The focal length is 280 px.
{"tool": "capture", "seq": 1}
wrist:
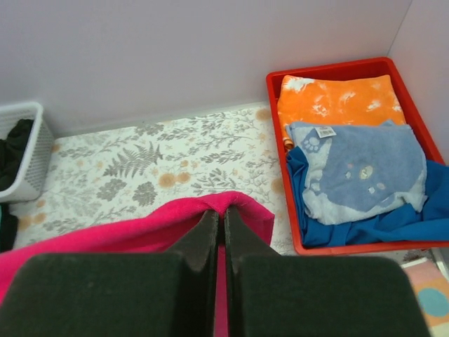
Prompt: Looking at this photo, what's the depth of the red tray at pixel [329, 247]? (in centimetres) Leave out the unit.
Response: 46

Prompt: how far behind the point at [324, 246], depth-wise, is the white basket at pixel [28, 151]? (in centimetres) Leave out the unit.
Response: 13

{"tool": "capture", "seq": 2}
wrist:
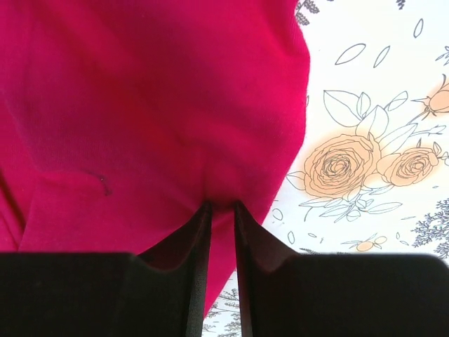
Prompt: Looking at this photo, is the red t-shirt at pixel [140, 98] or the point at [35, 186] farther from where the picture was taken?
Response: point at [35, 186]

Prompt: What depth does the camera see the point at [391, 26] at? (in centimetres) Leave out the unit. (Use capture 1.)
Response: 58

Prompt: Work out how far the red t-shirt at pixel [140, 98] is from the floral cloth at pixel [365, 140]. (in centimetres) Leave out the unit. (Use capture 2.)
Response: 11

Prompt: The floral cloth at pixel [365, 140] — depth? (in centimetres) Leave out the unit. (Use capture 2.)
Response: 13

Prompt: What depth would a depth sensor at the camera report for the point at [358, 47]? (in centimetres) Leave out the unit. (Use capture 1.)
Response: 62

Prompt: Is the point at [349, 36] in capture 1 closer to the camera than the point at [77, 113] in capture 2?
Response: No

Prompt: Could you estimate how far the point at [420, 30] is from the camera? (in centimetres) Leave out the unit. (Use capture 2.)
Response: 11

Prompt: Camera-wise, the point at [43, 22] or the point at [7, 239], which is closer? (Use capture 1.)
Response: point at [43, 22]

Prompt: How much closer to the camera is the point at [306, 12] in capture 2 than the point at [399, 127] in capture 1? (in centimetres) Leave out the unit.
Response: 45

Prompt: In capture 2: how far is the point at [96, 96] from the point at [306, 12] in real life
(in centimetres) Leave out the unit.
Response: 9

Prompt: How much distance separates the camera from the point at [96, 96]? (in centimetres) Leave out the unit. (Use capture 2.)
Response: 12

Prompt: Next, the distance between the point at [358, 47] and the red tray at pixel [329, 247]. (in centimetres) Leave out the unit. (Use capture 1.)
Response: 46

